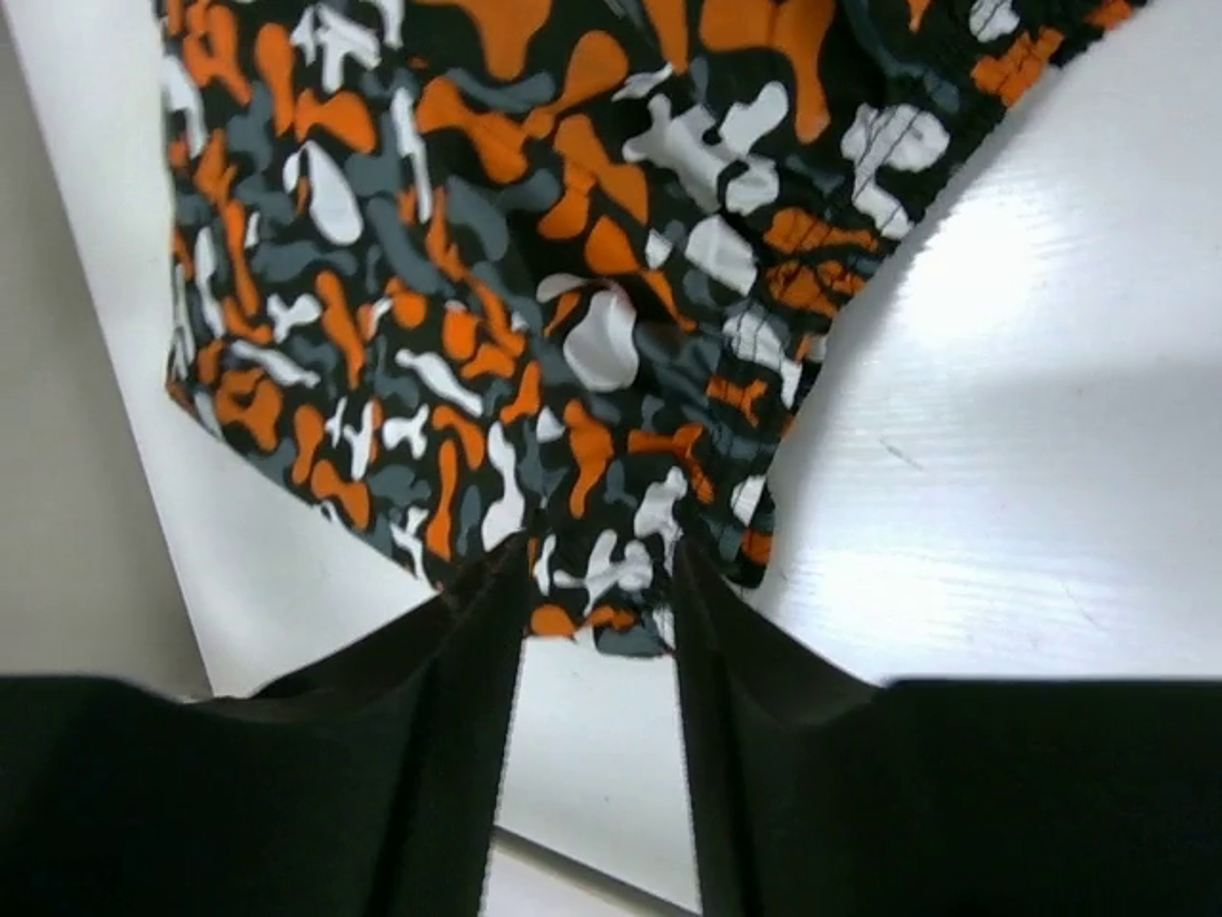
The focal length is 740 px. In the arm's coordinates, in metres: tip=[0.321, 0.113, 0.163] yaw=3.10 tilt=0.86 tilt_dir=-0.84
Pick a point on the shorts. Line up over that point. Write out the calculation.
Shorts: at (520, 258)
Where the gripper would land: (880, 421)
Gap right in the image: about -0.165 m
Gap up in the image: about 0.051 m
Image right, in the arm's axes = (cos(yaw), sin(yaw)) = (cos(3.10), sin(3.10)) = (-0.999, 0.042)
Image up, in the arm's axes = (-sin(yaw), cos(yaw)) = (-0.042, -0.999)
Move = gap right * image right + gap up * image up = -0.165 * (-0.999, 0.042) + 0.051 * (-0.042, -0.999) = (0.163, -0.058) m
Target = tip + move = (0.321, 0.113) + (0.163, -0.058) = (0.484, 0.055) m
Length of the move = sqrt(0.163^2 + (-0.058)^2) = 0.173 m
Lined up to begin with (within 0.02 m)? 0.173 >= 0.02, so no
